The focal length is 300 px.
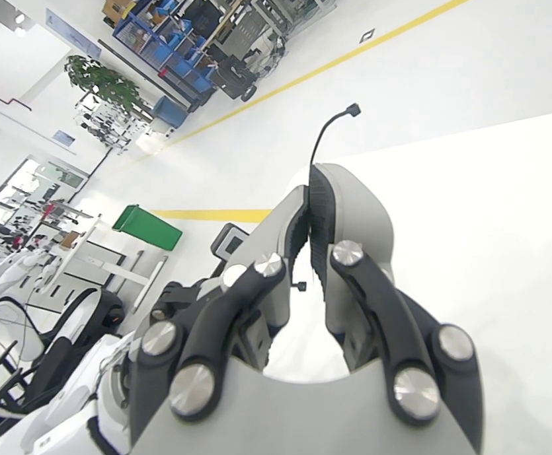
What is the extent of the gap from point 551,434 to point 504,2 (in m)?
1.929

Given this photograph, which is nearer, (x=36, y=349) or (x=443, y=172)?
(x=443, y=172)

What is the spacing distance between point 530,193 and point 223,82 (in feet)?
13.070

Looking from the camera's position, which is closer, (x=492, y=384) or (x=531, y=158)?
(x=492, y=384)

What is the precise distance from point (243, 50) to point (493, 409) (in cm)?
432.9

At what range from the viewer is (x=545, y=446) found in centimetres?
21.2

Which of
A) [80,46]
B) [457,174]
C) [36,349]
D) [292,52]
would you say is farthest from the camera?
[80,46]

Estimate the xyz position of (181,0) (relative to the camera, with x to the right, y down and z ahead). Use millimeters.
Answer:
(-1461, -3532, 4235)

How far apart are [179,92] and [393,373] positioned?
18.953 ft

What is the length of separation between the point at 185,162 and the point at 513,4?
3.634m

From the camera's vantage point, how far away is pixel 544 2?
1074mm

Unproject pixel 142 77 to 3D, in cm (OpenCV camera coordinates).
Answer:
(-221.5, -253.9, 484.5)

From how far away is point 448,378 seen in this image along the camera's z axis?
0.214 ft

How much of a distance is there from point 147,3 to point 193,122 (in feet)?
6.041

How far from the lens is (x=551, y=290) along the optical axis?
0.238 m

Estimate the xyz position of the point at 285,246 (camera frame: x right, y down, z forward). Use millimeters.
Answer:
(4, 5, 99)

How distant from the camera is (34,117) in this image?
5.612 meters

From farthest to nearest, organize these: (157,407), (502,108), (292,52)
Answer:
1. (292,52)
2. (502,108)
3. (157,407)

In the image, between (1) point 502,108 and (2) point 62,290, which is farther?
(2) point 62,290

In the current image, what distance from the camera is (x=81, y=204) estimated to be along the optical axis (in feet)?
18.061

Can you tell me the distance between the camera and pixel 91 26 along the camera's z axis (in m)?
4.244

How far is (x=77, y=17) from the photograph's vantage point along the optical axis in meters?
4.145

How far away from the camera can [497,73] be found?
1108mm
